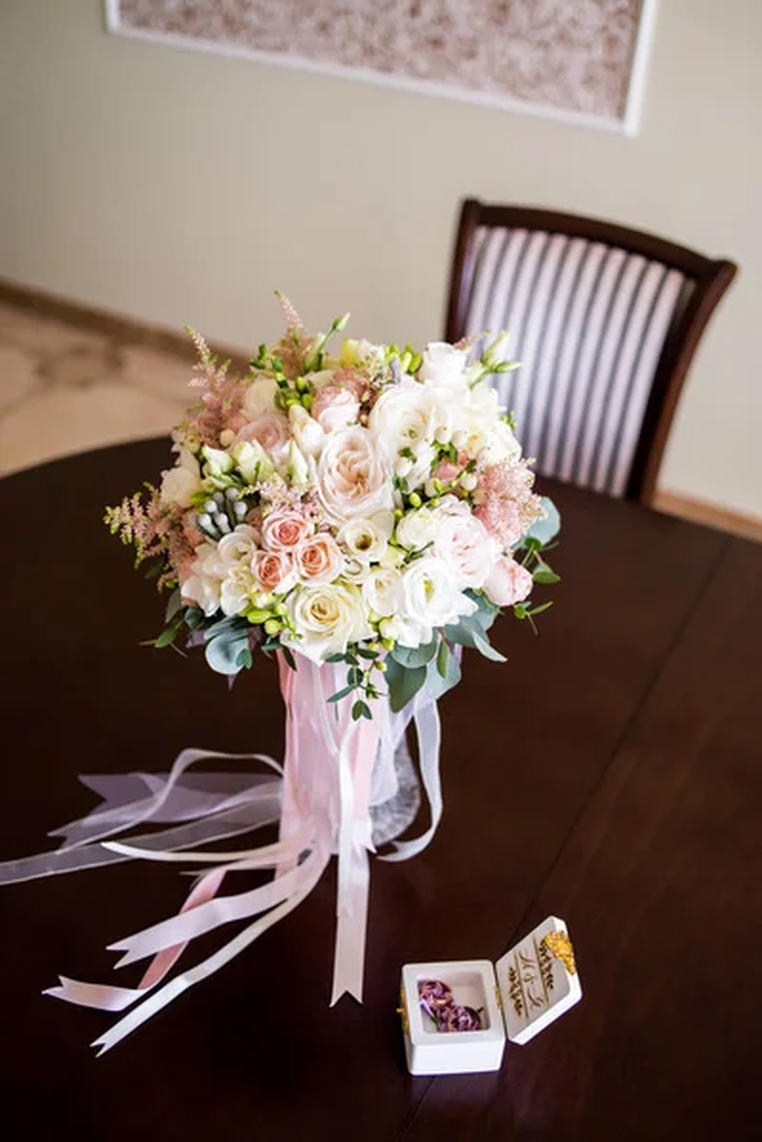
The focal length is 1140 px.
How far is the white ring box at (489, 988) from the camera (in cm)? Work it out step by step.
Endpoints: (403, 1034), (579, 975)
Real size ~ 17.2 cm
Size in the image = sqrt((579 - 403)**2 + (1034 - 975)**2) = 186 px
Distance = focal length * real size / size in the image = 1140 * 17.2 / 186 = 105.4 cm
